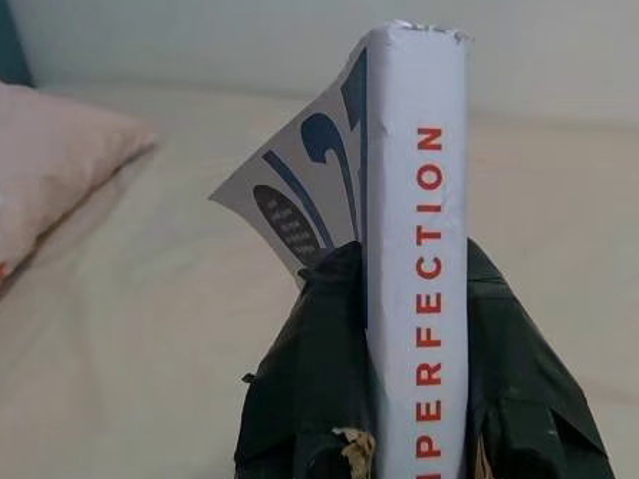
> Give me the direct distance from the spot at pixel (481, 432) to the spot at pixel (151, 158). (Unit: mm) A rough figure will do.
850
> Between the spot at pixel (102, 344) and the spot at pixel (440, 190), how far is it? (Unit: mm) A rough figure will do.
568
> what is distance of the spot at pixel (29, 339) to the camera
(Unit: mm) A rough figure will do.
602
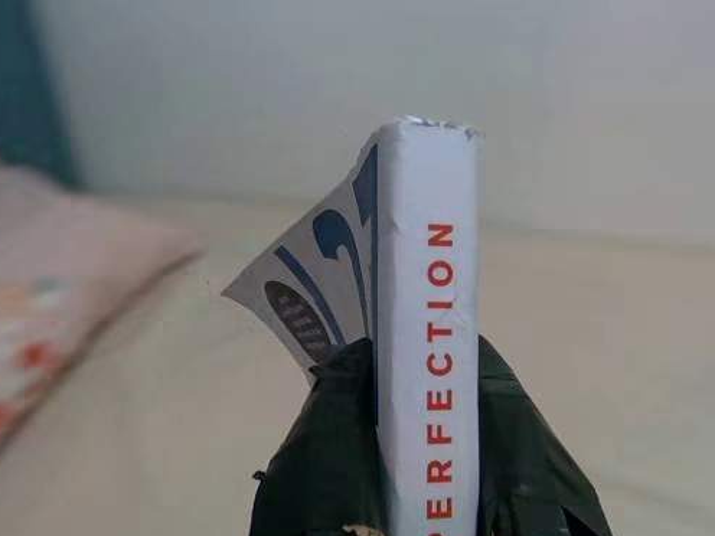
> Give me the direct distance from the spot at pixel (183, 297) to the spot at pixel (430, 435). (Unit: mm) A rough figure will do.
811
> Between the spot at pixel (72, 216) and the spot at pixel (59, 228), how far is it? (Unit: mm) A rough figure will do.
30
> what is distance of the spot at pixel (183, 297) to the camera
(Unit: mm) A rough figure will do.
836
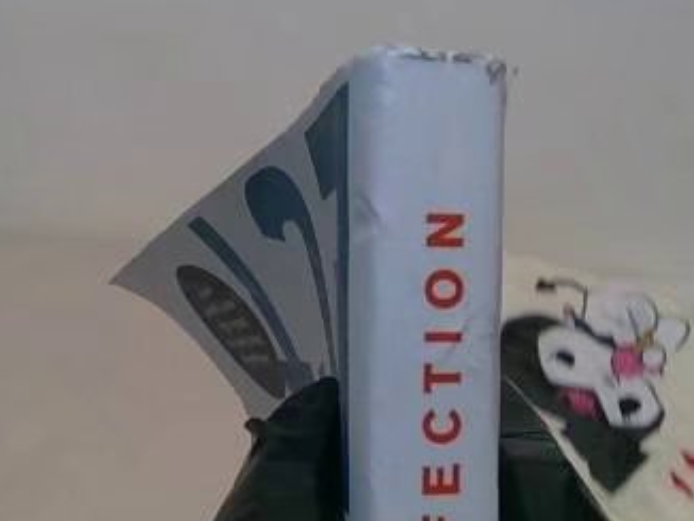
> Give me the direct distance from the spot at pixel (601, 296) to the spot at pixel (497, 456). (Unit: mm) A rough figure will do.
743
> Between the spot at pixel (390, 60) and the spot at pixel (262, 490), how far is it? (Unit: mm) A rough figure will do.
37
> what is distance of the spot at pixel (262, 490) to the camera
(Unit: mm) A rough figure will do.
73
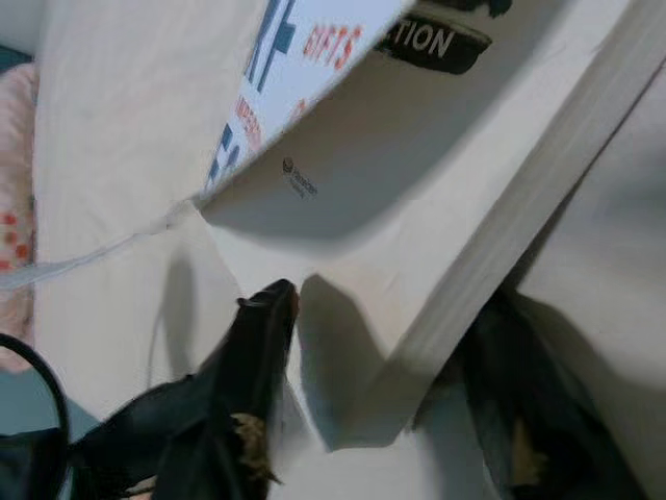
> Give me the direct distance from the spot at pixel (553, 56) to the spot at pixel (546, 88). (Unit: mm) A rough figure will do.
5
> Between the spot at pixel (344, 238) and the spot at pixel (607, 51), how far is it? (Unit: mm) A rough figure will do.
63
> what is distance of the spot at pixel (344, 238) to the camera
(Unit: mm) A rough figure will do.
106
